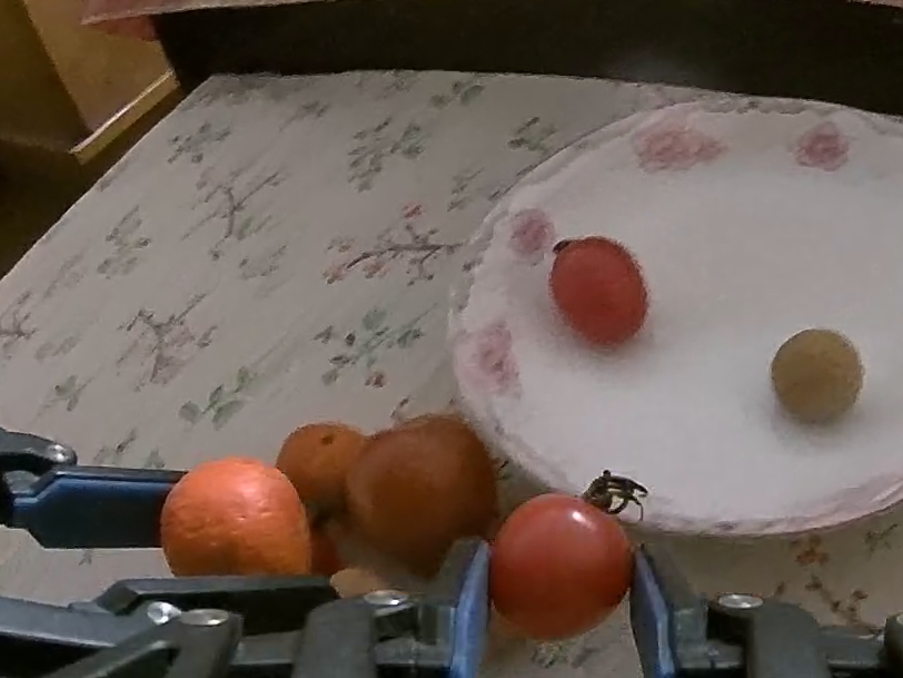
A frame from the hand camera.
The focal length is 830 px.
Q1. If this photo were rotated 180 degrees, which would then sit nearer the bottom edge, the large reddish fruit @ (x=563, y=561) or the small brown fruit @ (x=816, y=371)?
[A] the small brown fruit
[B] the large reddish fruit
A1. A

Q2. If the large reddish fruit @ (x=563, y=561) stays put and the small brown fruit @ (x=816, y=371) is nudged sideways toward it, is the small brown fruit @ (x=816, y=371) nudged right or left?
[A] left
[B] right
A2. A

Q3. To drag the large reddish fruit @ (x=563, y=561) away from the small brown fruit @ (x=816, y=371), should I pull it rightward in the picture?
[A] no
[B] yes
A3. A

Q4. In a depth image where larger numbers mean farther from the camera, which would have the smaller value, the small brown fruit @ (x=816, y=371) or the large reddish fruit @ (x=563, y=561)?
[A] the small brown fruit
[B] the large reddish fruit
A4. B

